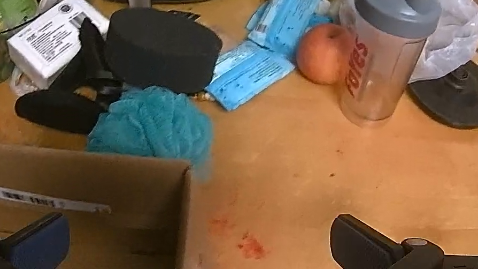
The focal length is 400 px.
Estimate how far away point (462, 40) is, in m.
0.391
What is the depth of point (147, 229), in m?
0.304
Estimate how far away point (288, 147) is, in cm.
43.6
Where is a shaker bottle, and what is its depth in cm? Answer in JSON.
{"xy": [383, 48], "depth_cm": 35.4}
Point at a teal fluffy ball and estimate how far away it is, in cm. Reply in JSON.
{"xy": [150, 123], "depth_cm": 35.1}
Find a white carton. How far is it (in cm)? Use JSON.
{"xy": [54, 40], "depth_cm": 49.8}
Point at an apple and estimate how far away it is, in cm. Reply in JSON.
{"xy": [322, 53], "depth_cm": 46.0}
